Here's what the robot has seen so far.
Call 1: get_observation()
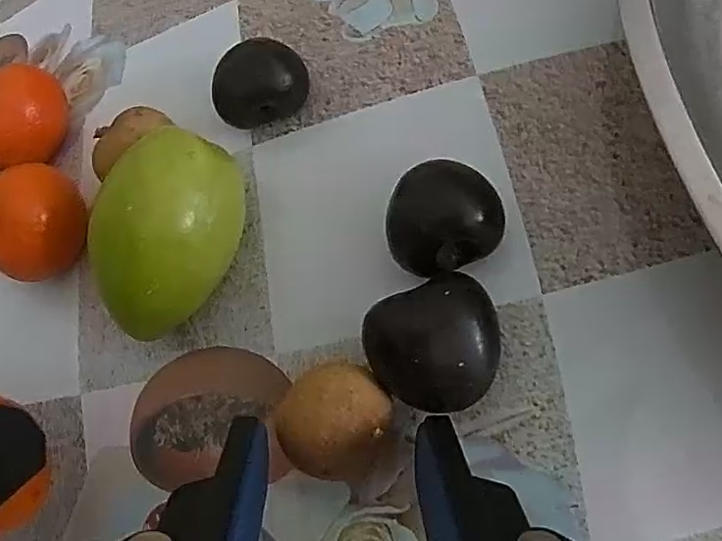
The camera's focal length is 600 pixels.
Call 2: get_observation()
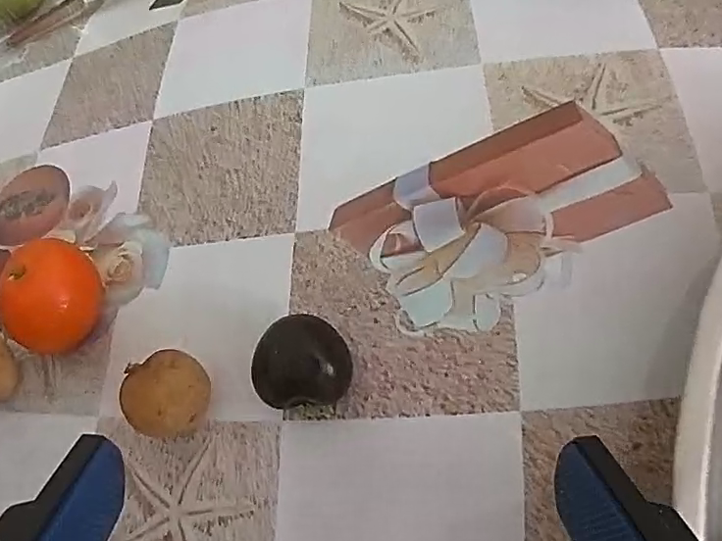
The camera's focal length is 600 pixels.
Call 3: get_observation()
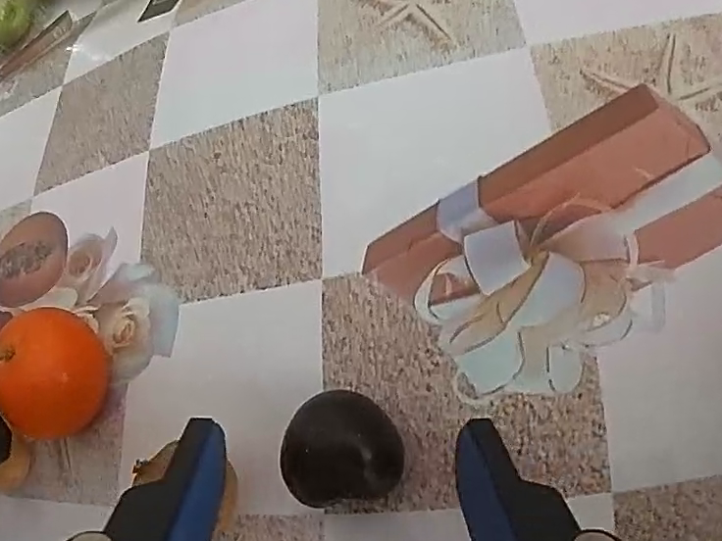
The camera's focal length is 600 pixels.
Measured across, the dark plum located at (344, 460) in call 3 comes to 2.7 cm.
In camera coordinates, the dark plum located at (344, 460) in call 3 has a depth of 12.1 cm.
